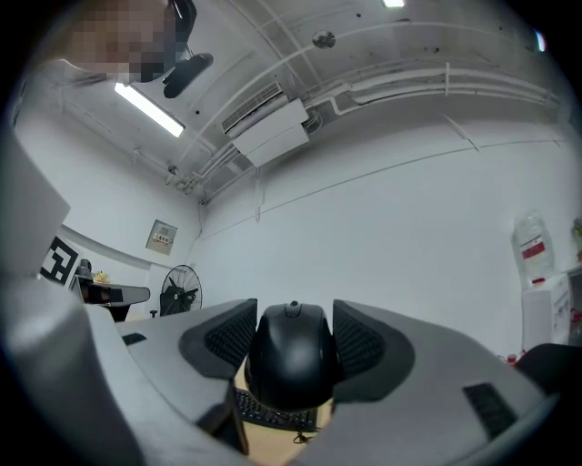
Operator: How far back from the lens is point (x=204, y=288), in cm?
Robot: 180.5
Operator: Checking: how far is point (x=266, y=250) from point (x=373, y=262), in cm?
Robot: 100.0
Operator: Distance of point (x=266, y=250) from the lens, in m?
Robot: 1.420
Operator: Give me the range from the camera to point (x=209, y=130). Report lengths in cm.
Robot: 163.4
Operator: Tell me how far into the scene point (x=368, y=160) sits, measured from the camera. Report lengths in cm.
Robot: 119.1
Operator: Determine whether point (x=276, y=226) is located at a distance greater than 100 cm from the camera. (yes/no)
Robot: Yes.
